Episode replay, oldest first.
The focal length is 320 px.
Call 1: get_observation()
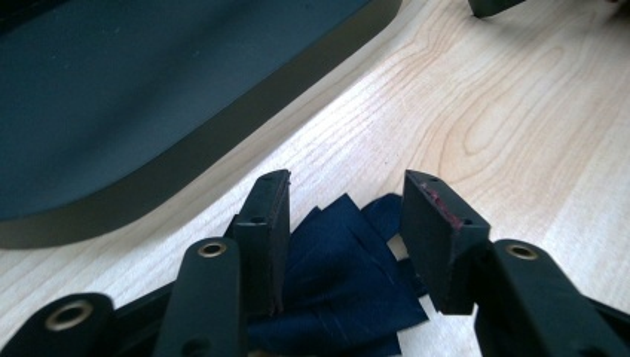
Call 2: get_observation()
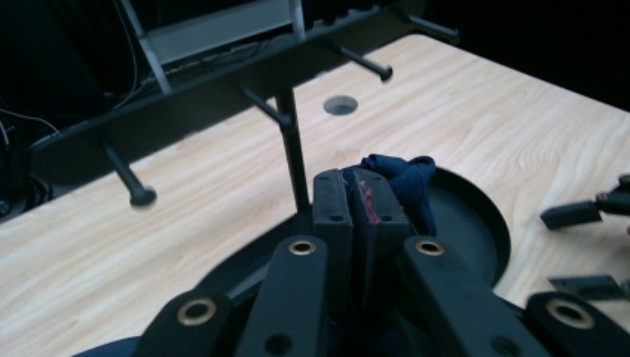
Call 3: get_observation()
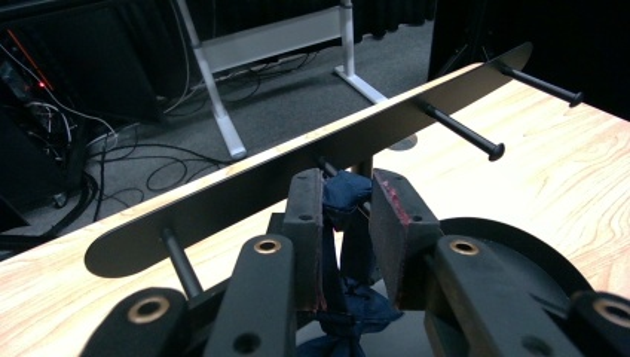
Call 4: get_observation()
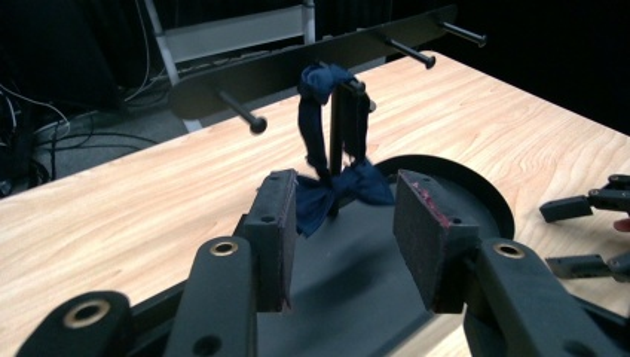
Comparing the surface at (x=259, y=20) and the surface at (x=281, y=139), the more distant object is the surface at (x=259, y=20).
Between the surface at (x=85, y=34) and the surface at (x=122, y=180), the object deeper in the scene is the surface at (x=85, y=34).
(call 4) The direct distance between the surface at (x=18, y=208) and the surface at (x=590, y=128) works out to 0.740 m.
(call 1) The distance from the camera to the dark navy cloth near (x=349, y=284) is 0.103 m.
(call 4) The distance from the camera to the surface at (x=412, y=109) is 0.496 m.
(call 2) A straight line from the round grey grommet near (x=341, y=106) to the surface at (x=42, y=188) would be 1.475 m long.
